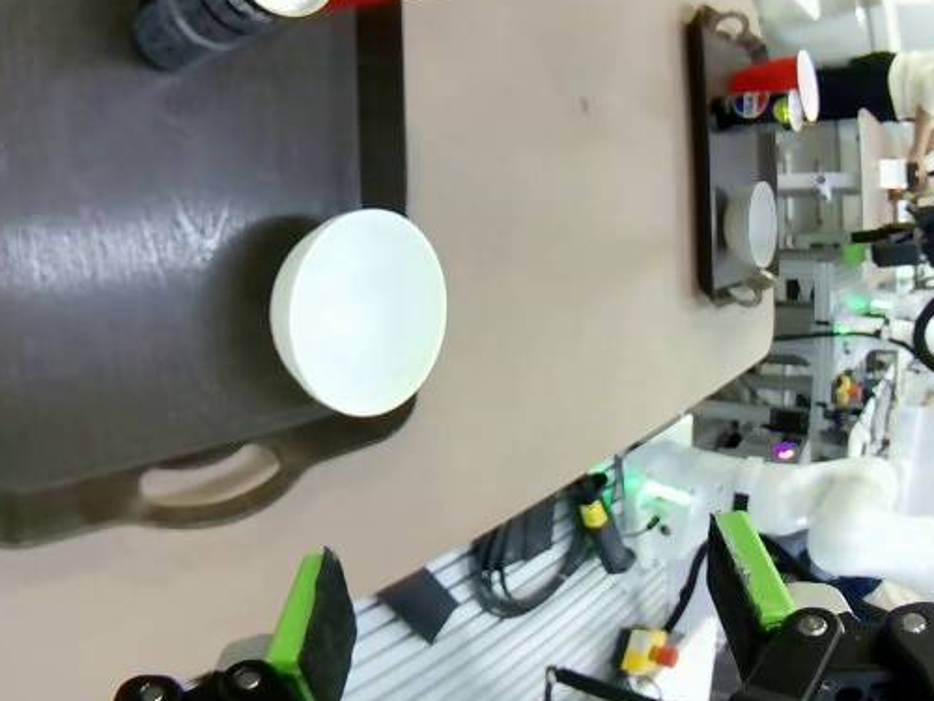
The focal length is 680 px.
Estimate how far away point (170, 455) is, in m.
0.324
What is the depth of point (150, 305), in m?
0.315
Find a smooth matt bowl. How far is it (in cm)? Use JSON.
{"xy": [357, 311], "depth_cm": 37.1}
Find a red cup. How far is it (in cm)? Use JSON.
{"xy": [792, 73], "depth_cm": 79.8}
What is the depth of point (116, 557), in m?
0.300
